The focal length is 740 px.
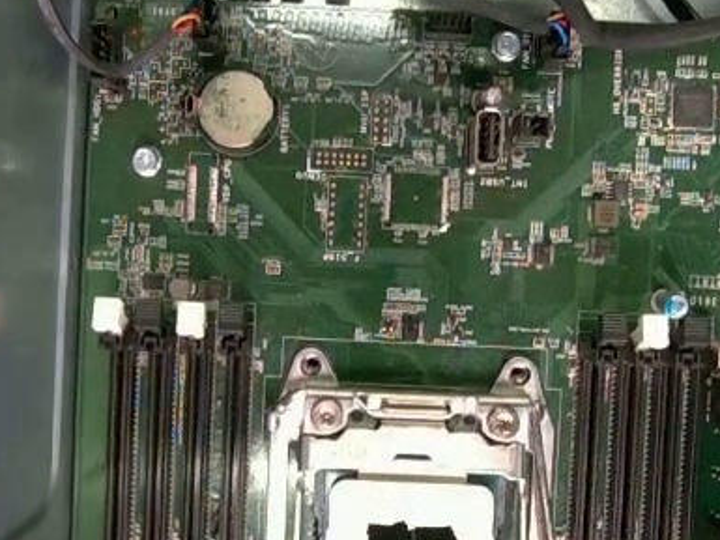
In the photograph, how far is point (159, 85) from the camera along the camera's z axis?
0.20 meters

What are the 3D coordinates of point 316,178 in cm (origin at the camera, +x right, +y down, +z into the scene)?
(-1.1, -2.4, 19.8)

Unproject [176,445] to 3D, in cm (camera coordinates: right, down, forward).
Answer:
(-4.8, 4.7, 19.6)

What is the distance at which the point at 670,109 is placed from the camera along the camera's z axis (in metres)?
0.20

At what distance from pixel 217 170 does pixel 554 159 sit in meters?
0.09

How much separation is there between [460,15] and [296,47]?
0.04m

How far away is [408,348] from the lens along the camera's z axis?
0.20 metres

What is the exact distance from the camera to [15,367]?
0.17m

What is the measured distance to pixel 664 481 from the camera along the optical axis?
7.71 inches

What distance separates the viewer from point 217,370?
0.20 metres

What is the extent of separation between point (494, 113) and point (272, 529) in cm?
12.3

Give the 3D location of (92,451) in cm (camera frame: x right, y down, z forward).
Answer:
(-7.1, 4.8, 19.7)

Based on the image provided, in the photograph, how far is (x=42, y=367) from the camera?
0.603 ft

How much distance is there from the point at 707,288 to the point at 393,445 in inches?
3.75

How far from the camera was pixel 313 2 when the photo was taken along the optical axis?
0.21 m

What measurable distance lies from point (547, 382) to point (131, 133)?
0.426 ft

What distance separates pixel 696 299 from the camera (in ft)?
0.65

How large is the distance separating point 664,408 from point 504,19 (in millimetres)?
112
